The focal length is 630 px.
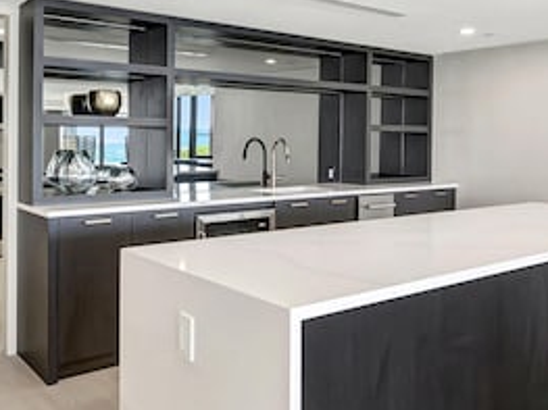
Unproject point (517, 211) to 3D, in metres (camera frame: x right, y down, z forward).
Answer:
(1.38, 0.03, 3.48)

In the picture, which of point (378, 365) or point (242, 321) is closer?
point (242, 321)

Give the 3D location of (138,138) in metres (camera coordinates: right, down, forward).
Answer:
(-0.91, -0.47, 4.30)

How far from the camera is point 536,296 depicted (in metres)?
2.73

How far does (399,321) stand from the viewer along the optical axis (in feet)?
7.06

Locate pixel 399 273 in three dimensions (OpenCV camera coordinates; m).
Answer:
(0.39, 0.21, 1.95)

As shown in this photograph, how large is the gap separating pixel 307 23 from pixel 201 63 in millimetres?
2631

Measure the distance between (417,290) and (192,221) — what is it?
7.93 ft

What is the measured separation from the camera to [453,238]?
2595 mm

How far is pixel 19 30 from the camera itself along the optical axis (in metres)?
3.87

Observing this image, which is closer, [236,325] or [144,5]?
[236,325]

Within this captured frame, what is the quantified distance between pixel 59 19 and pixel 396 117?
3302 millimetres

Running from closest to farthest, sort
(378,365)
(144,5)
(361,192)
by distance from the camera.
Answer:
(378,365) → (144,5) → (361,192)

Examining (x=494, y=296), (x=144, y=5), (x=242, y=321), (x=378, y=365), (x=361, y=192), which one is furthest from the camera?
(x=361, y=192)

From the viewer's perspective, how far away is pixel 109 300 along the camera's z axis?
12.6ft

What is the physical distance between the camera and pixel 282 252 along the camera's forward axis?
2.28m

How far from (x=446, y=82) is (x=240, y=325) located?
4.64 metres

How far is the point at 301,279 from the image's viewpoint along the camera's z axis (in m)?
1.87

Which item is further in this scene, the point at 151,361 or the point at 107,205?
the point at 107,205

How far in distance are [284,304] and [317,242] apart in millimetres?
881

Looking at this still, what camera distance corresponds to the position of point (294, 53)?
17.7ft

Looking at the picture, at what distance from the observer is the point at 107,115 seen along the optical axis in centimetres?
435

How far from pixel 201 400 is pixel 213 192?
10.1ft
